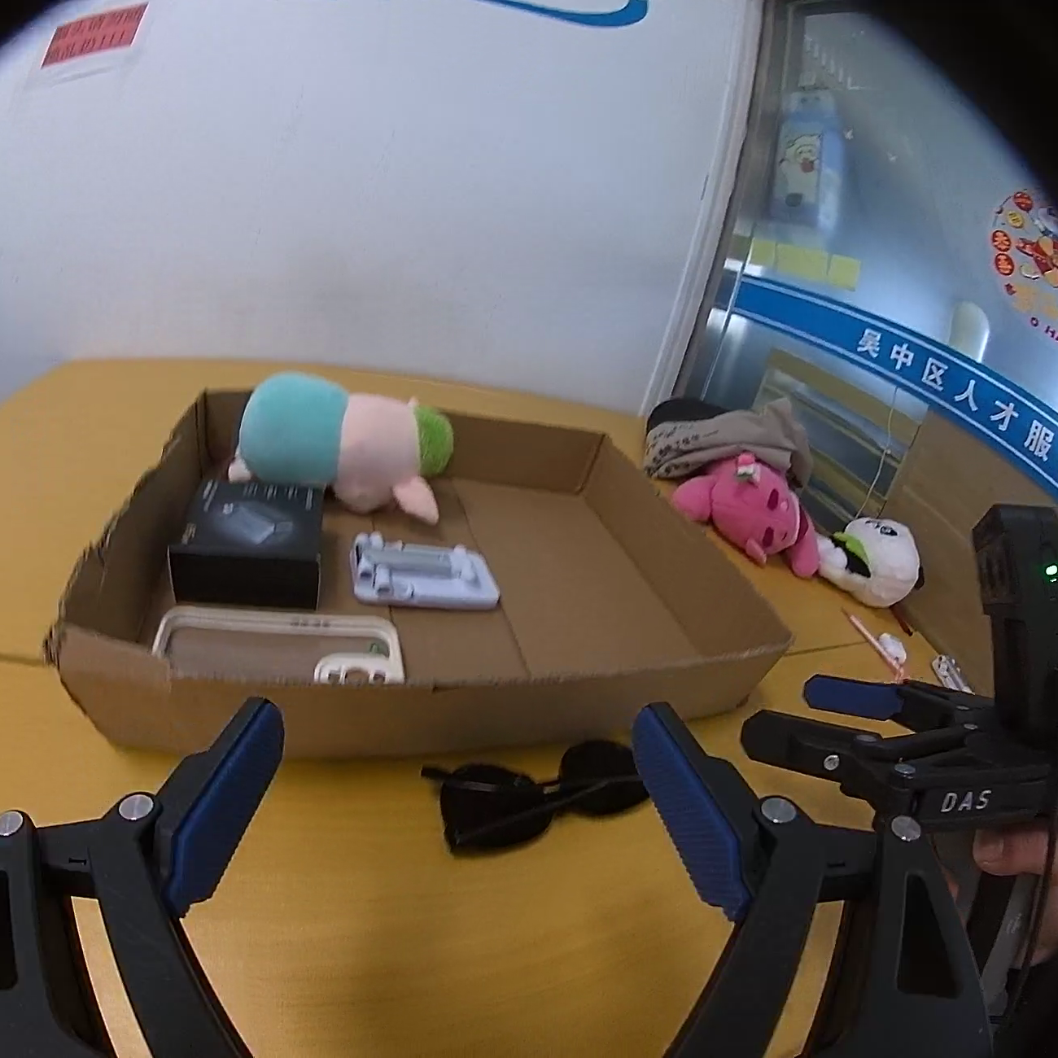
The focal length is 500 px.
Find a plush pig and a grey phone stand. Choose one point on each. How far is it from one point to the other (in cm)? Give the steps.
Plush pig: at (333, 452), depth ≈ 38.9 cm
Grey phone stand: at (426, 570), depth ≈ 36.2 cm
Offset across the image ≈ 12.3 cm
Depth offset = 38.9 - 36.2 = 2.7 cm
Straight-line distance = √(offset across the image² + depth offset²) = √(12.3² + 2.7²) = 12.6 cm
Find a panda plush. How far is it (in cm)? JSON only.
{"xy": [878, 554], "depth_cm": 51.5}
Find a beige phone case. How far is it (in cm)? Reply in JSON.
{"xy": [284, 644], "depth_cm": 29.2}
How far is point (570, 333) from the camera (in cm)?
96.5
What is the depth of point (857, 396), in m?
0.661
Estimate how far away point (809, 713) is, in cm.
34.6
